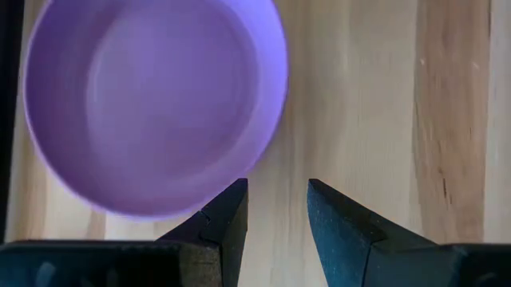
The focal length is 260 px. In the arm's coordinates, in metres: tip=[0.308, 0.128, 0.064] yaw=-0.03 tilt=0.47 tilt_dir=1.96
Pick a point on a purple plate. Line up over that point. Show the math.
Purple plate: pixel (156, 72)
Going straight down, the gripper lands at: (293, 180)
Offset right in the picture ≈ -0.104 m
Offset up in the picture ≈ 0.083 m
Picture right, in the arm's axes = (cos(yaw), sin(yaw)) = (cos(-0.03), sin(-0.03)) = (1.000, -0.030)
Picture up, in the arm's axes = (-sin(yaw), cos(yaw)) = (0.030, 1.000)
Move = offset right * picture right + offset up * picture up = -0.104 * (1.000, -0.030) + 0.083 * (0.030, 1.000) = (-0.102, 0.086) m
Goal = tip + move = (0.308, 0.128) + (-0.102, 0.086) = (0.206, 0.214) m
Length of the move = sqrt((-0.102)^2 + 0.086^2) = 0.133 m
Lined up already (within 0.02 m)? 0.133 >= 0.02, so no
